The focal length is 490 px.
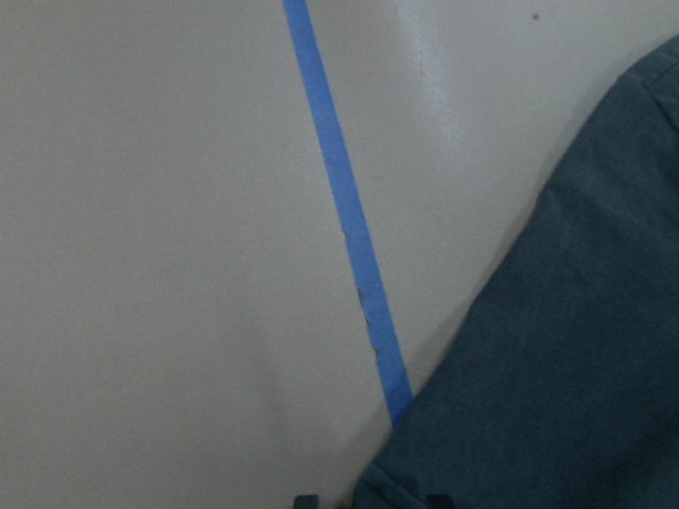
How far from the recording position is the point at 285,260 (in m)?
0.18

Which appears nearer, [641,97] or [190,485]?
[190,485]

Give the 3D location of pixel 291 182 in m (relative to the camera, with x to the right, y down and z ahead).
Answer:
(-0.019, -0.028, 0.188)

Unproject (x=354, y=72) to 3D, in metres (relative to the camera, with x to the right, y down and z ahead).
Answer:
(0.006, -0.079, 0.210)

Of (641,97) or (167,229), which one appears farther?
(641,97)

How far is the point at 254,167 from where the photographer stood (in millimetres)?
187

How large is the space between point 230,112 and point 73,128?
5.6 centimetres

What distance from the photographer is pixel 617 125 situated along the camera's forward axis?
9.03 inches

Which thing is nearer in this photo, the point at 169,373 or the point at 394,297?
the point at 169,373

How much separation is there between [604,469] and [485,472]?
46 millimetres

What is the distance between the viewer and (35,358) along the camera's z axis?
0.15 m

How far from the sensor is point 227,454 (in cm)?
15.4

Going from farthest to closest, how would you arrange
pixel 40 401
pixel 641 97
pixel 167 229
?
1. pixel 641 97
2. pixel 167 229
3. pixel 40 401

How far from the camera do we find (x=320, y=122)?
0.20 m

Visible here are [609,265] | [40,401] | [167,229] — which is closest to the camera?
[40,401]

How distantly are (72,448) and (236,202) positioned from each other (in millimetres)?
94

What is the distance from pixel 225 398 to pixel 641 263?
17.6 cm

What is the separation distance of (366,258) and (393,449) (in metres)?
0.07

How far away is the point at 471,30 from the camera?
0.23 meters

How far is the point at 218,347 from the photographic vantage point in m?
0.16

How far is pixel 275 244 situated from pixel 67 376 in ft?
0.26

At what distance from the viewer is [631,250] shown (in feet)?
0.68

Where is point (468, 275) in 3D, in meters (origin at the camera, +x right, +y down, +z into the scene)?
(0.050, 0.007, 0.192)
